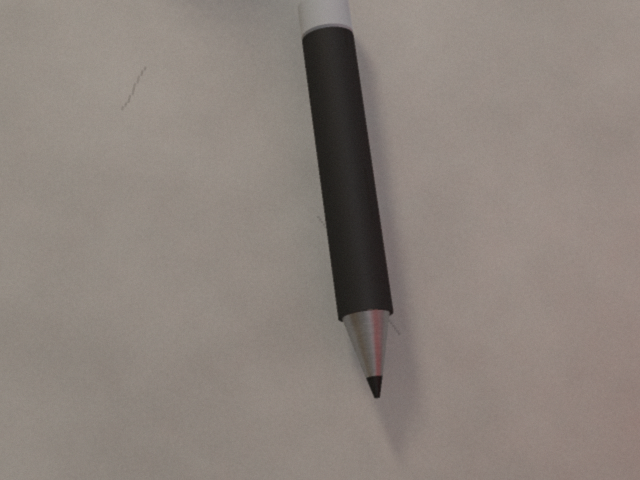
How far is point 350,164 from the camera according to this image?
32.5 centimetres

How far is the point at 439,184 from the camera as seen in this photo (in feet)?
1.122

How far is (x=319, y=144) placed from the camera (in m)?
0.331

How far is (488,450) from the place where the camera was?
32.1 cm

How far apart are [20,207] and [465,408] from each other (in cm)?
13.6

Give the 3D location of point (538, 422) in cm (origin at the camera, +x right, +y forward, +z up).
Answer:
(6.0, 32.5, -5.0)

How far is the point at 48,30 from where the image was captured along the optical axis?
34.5 cm

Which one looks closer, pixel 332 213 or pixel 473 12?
pixel 332 213

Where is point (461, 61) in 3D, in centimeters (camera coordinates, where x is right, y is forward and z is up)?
(4.2, 35.4, 5.4)

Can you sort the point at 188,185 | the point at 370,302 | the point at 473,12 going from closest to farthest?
the point at 370,302, the point at 188,185, the point at 473,12

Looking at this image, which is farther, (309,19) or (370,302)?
(309,19)

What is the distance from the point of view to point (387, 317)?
0.318m

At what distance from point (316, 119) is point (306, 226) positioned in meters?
0.030

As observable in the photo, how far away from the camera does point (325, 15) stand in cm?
33.7

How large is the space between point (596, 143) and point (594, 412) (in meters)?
0.080

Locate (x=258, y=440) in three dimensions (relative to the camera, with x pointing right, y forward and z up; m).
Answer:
(-0.017, 0.317, -0.054)

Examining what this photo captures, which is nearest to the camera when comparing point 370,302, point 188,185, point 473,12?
point 370,302

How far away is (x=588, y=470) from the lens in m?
0.322

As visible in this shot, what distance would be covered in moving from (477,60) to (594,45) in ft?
0.121

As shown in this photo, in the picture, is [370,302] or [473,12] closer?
[370,302]

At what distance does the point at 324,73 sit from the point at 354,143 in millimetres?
23

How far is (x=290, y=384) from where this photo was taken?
0.322 m

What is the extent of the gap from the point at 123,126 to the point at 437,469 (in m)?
0.131
